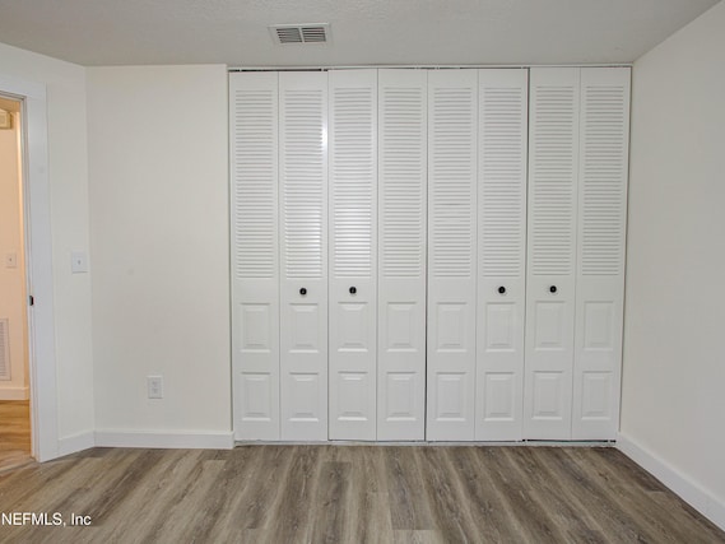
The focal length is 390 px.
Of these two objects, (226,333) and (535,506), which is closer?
(535,506)

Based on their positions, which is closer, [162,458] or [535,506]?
[535,506]

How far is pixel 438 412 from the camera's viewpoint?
2763mm

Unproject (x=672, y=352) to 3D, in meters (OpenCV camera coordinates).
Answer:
(1.81, 0.47, 2.33)

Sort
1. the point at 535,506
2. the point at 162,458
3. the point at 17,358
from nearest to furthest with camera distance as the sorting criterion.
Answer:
the point at 535,506 → the point at 162,458 → the point at 17,358

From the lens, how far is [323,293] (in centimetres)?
273

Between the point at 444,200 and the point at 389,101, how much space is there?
0.77 m

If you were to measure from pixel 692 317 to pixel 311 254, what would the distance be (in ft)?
7.42

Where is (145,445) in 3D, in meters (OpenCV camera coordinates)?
(-1.51, 1.20, 2.72)

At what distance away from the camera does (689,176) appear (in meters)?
2.21

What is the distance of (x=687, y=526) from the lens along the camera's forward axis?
1987 mm

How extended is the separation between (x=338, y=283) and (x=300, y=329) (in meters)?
0.42

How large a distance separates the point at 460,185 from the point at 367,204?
65 centimetres

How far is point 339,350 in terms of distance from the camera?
9.04 feet

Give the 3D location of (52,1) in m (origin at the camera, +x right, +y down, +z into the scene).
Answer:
(-1.54, -1.34, 1.94)

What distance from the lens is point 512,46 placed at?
2.41 m

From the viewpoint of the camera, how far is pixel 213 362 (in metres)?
2.72

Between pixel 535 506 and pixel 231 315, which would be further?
pixel 231 315

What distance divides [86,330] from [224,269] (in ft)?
3.44

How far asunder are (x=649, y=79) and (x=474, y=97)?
1069 mm

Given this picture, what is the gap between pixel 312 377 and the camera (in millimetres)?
2762

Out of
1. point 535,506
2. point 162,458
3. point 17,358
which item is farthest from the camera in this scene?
point 17,358

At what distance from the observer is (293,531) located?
192 cm
